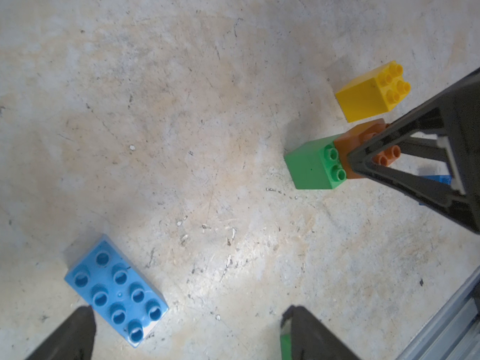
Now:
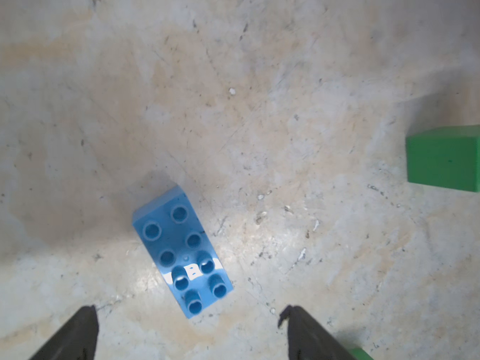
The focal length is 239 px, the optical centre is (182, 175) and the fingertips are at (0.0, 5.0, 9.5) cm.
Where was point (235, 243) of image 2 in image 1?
[168, 269]
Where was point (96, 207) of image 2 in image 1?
[33, 274]
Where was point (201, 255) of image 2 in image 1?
[132, 288]
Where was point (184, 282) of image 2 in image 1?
[122, 316]
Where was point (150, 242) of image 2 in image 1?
[82, 290]
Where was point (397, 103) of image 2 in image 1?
[268, 121]
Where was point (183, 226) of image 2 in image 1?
[109, 268]
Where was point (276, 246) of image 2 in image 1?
[205, 260]
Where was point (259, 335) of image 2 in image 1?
[213, 344]
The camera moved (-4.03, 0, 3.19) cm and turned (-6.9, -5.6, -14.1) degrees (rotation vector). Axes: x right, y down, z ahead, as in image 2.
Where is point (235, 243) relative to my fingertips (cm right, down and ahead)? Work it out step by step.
In image 1: (168, 269)
Lens distortion: small
Without the rotation = (168, 269) rotated by (6.9, 5.6, 14.1) degrees = (173, 234)
Disparity in x = 173 - 235 = -62 px
Pixels from centre = 173 - 182 = -9 px
Depth = (focal length * move right - pixels from centre * move ahead) / disparity = (239 * (-4.03) - (-9) * 3.19) / (-62) = (-963.17 - (-28.71)) / (-62) = -934.46 / (-62) = 15.1 cm
Right of the camera: about 3.3 cm
Down from the camera: about 4.0 cm
From the fingertips = (right, down, depth) - fingertips = (3.3, 4.0, 15.1) - (0.0, 5.0, 9.5) = (3.3, -1.0, 5.6) cm
Would closing now pinch that exact spot? no
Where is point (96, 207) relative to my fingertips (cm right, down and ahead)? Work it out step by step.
In image 1: (33, 274)
Lens distortion: small
Without the rotation = (33, 274) rotated by (6.9, 5.6, 14.1) degrees = (53, 205)
Disparity in x = 53 - 96 = -43 px
Pixels from centre = 53 - 182 = -129 px
Depth = (focal length * move right - pixels from centre * move ahead) / disparity = (239 * (-4.03) - (-129) * 3.19) / (-43) = (-963.17 - (-411.51)) / (-43) = -551.66 / (-43) = 12.8 cm
Right of the camera = (x - centre x) * depth / focal length = (96 - 182) * 12.8 / 239 = -4.6 cm
Down from the camera = (y - centre y) * depth / focal length = (207 - 175) * 12.8 / 239 = 1.7 cm
From the fingertips = (right, down, depth) - fingertips = (-4.6, 1.7, 12.8) - (0.0, 5.0, 9.5) = (-4.6, -3.3, 3.3) cm
Would closing now pinch that exact spot? no
